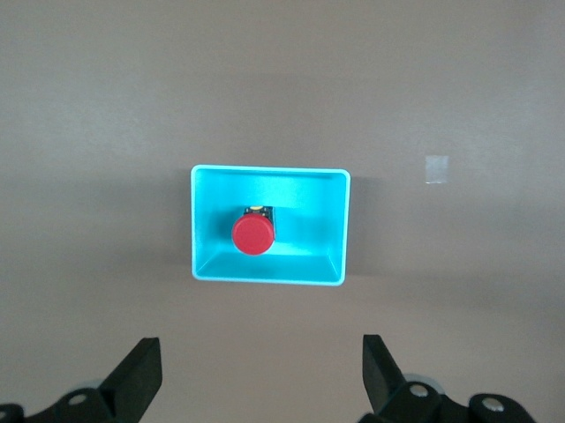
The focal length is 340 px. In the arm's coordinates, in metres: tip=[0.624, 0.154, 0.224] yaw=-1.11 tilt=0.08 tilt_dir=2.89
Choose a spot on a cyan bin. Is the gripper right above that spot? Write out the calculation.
Cyan bin: pixel (270, 169)
Where the gripper would land: (286, 240)
Error right in the picture ≈ -0.010 m
Error up in the picture ≈ 0.081 m
Picture right, in the arm's axes = (cos(yaw), sin(yaw)) = (cos(-1.11), sin(-1.11)) = (0.445, -0.896)
Picture up, in the arm's axes = (-sin(yaw), cos(yaw)) = (0.896, 0.445)
Move = error right · picture right + error up · picture up = -0.010 · (0.445, -0.896) + 0.081 · (0.896, 0.445) = (0.068, 0.045) m
New position = tip + move = (0.624, 0.154) + (0.068, 0.045) = (0.692, 0.199) m
Distance to move = √(0.068² + 0.045²) = 0.082 m
Lined up (within 0.02 m)? 0.082 ≥ 0.02, so no
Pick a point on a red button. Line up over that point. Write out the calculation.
Red button: pixel (252, 234)
Where the gripper would land: (286, 240)
Error right in the picture ≈ -0.027 m
Error up in the picture ≈ 0.022 m
Picture right, in the arm's axes = (cos(yaw), sin(yaw)) = (cos(-1.11), sin(-1.11)) = (0.445, -0.896)
Picture up, in the arm's axes = (-sin(yaw), cos(yaw)) = (0.896, 0.445)
Move = error right · picture right + error up · picture up = -0.027 · (0.445, -0.896) + 0.022 · (0.896, 0.445) = (0.008, 0.034) m
New position = tip + move = (0.624, 0.154) + (0.008, 0.034) = (0.632, 0.188) m
Distance to move = √(0.008² + 0.034²) = 0.035 m
Lined up before moving (within 0.02 m)? 0.035 ≥ 0.02, so no
